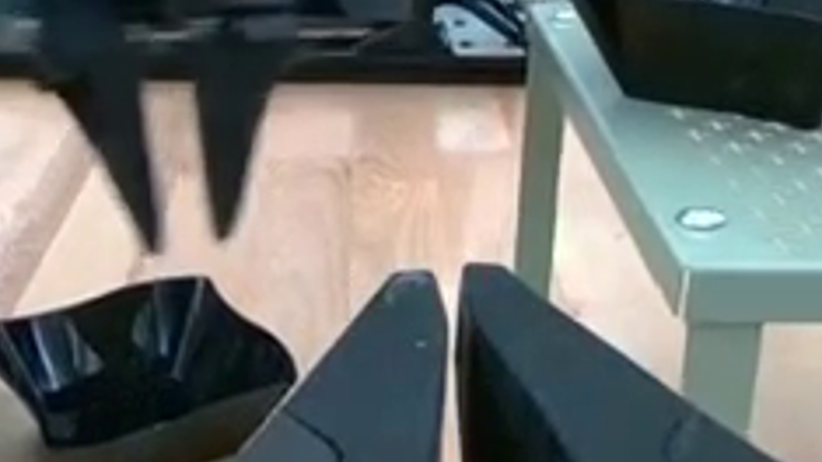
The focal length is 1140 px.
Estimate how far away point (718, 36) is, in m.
0.308
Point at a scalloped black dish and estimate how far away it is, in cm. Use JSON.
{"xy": [148, 372], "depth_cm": 41.2}
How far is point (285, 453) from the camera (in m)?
0.069
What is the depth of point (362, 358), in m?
0.083
